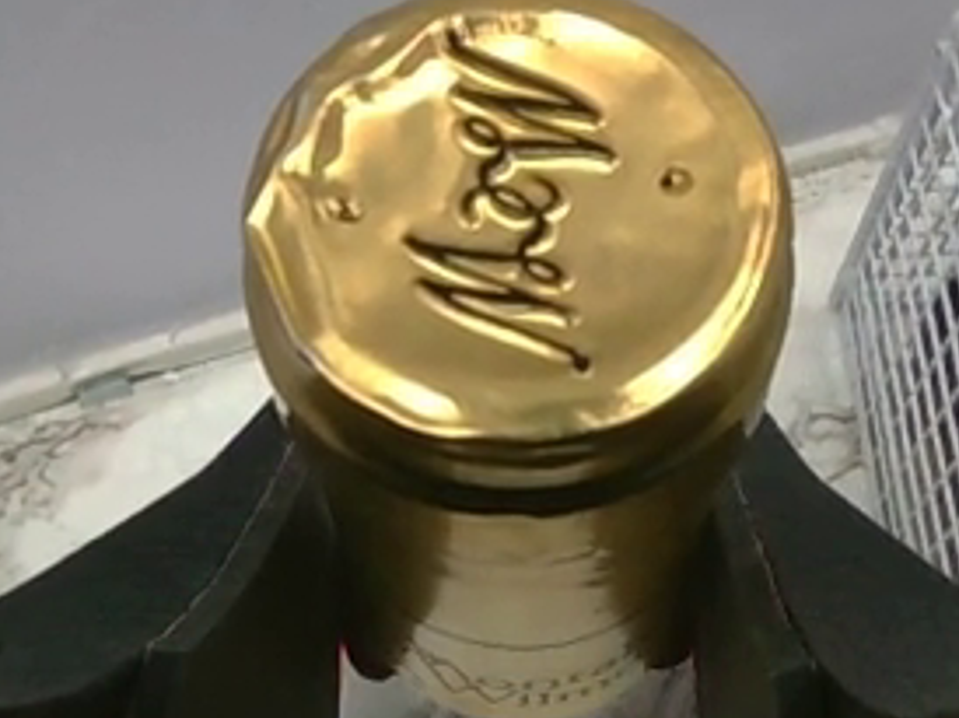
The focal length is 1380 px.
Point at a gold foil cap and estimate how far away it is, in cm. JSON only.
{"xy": [516, 194], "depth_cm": 9.2}
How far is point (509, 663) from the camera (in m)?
0.11
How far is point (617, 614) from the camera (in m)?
0.11
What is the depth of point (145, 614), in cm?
8.1
